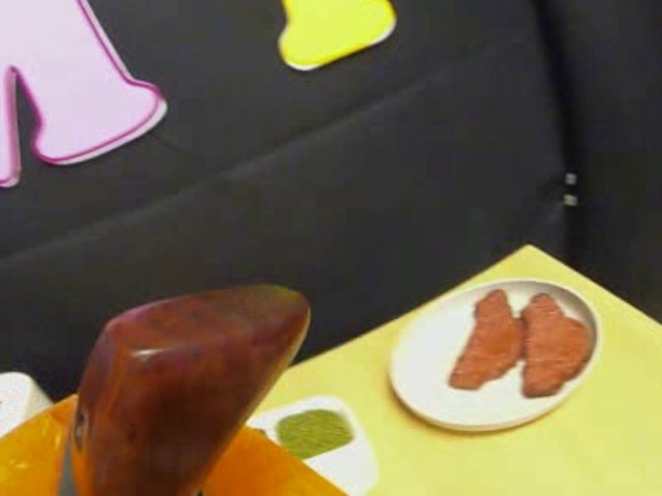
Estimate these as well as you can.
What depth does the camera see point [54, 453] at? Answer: Approx. 10.4 centimetres.
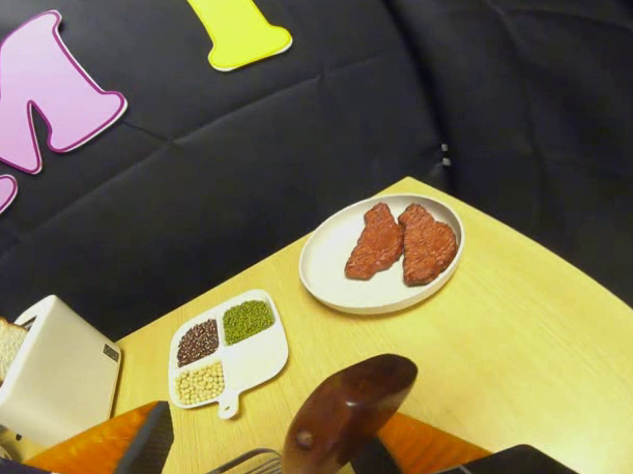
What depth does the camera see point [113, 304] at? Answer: Approx. 53.9 centimetres.
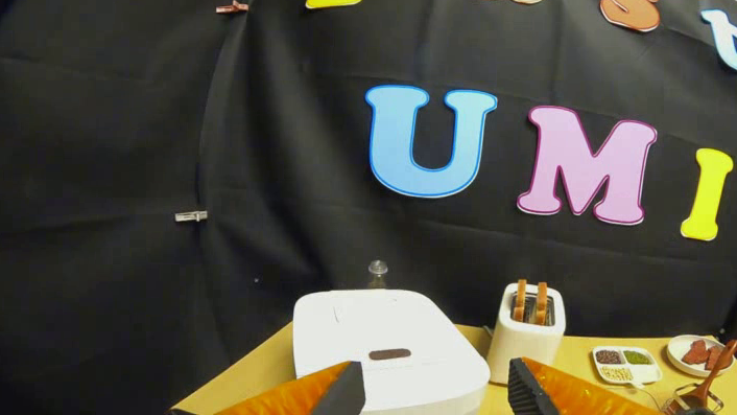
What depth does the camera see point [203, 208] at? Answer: Approx. 93.6 centimetres.
